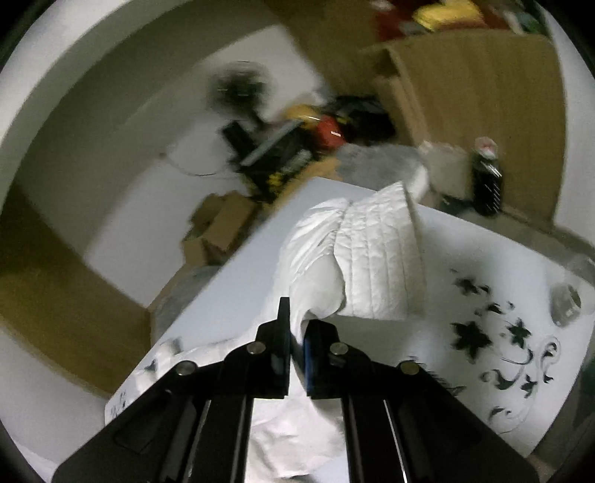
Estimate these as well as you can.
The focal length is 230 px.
depth of the point at (x=117, y=338)
In m, please.
=> 1.12 m
depth of the point at (x=378, y=86)
In m, please.
=> 1.10 m
depth of the point at (x=129, y=155)
In m, please.
=> 1.31 m
depth of the point at (x=383, y=113)
In m, please.
=> 1.32 m
depth of the point at (x=225, y=120)
In m, please.
=> 1.58 m
